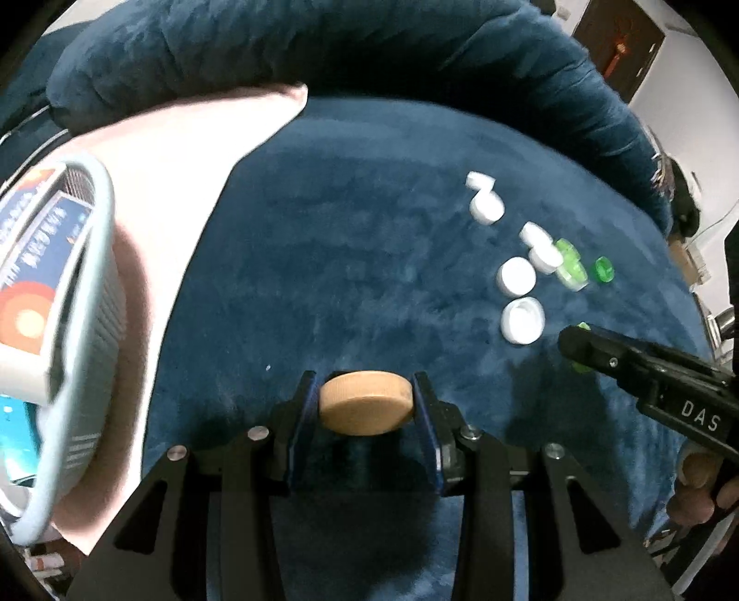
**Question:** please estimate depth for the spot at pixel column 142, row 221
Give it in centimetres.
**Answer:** It's 16.8cm away.

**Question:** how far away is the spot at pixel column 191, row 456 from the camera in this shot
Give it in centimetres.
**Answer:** Somewhere near 6.6cm.

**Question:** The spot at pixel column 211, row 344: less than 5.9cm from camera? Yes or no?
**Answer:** No

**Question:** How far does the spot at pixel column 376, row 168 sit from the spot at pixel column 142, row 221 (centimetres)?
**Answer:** Just about 22.0cm.

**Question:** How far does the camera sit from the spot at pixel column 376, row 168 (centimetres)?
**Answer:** I'd estimate 25.7cm.

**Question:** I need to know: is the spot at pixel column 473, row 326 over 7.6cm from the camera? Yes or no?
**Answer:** Yes

